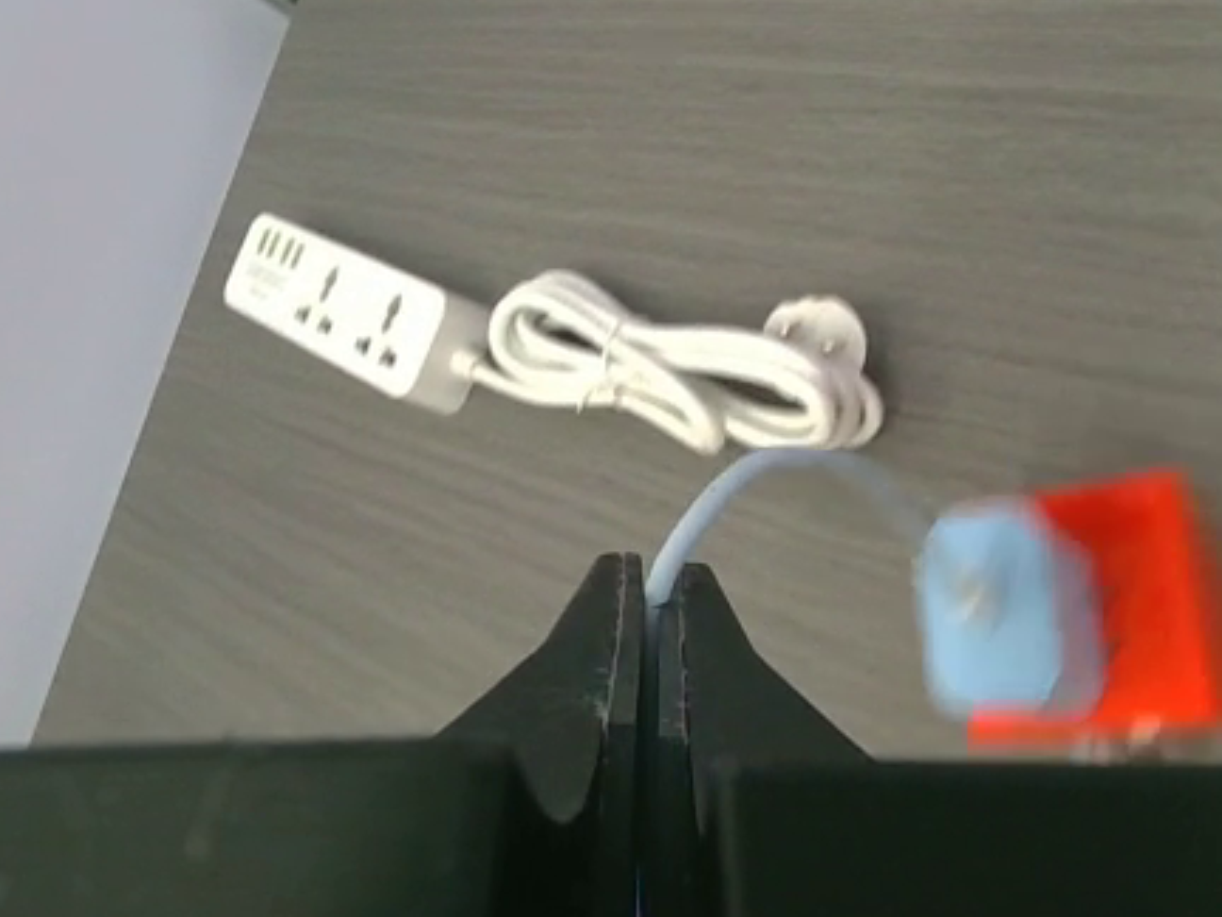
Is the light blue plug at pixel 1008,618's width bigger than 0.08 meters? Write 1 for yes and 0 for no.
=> 0
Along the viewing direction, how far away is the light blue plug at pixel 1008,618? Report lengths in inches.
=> 8.4
